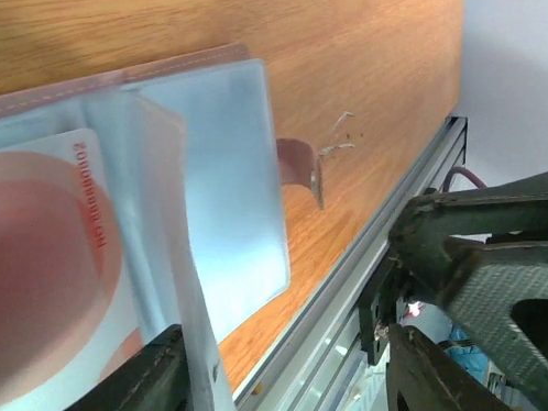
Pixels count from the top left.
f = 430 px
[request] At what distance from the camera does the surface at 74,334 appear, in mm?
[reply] 109 mm
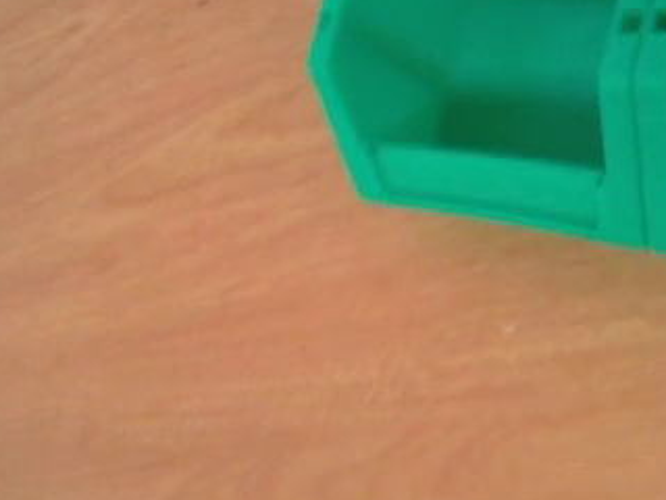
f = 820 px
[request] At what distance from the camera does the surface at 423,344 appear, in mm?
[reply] 341 mm
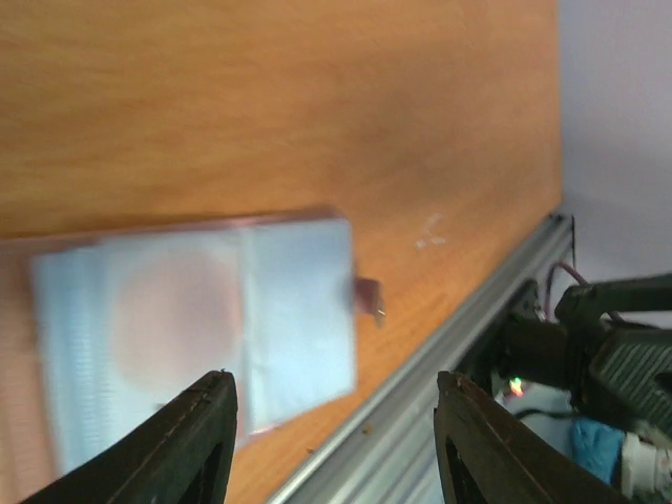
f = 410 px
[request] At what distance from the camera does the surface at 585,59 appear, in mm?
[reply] 530 mm
